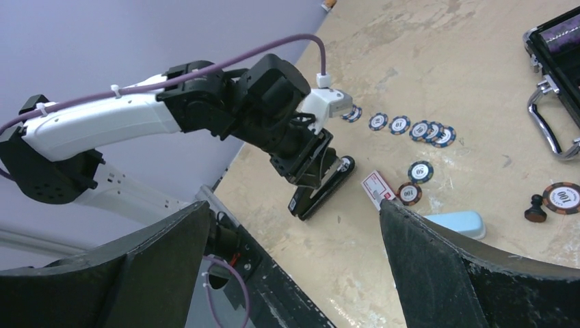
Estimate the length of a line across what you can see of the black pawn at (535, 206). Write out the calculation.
Physical span ≈ 3.4 cm
Endpoints: (535, 194), (535, 222)
Span in the image = 222 - 194 = 28 px
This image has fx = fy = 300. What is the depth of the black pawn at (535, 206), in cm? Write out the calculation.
Depth = focal length × physical span / span in the image = 300 × 3.4 / 28 = 36.4 cm
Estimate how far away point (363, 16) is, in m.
0.77
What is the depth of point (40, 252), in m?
0.71
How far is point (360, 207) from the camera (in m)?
0.52
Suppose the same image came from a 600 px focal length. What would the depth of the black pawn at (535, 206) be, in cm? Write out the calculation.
Depth = focal length × physical span / span in the image = 600 × 3.4 / 28 = 72.9 cm
